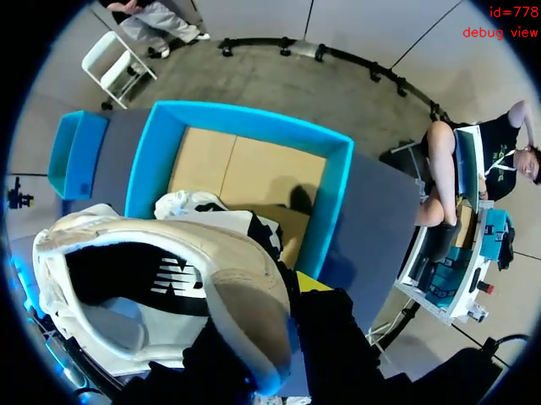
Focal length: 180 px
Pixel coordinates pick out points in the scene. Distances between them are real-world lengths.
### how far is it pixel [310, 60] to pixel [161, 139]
Just about 146.3 centimeters.

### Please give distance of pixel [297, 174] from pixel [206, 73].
Around 141.1 centimeters.

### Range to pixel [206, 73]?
I'd say 107.1 centimeters.

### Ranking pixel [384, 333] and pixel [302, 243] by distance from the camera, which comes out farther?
The more distant is pixel [384, 333].

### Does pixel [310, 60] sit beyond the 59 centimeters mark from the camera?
yes

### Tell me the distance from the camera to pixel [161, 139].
About 29.4 centimeters from the camera.

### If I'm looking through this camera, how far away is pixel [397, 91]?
Roughly 116.6 centimeters from the viewpoint.

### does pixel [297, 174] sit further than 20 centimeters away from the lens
yes

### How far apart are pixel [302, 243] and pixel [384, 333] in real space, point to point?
I'd say 185.2 centimeters.

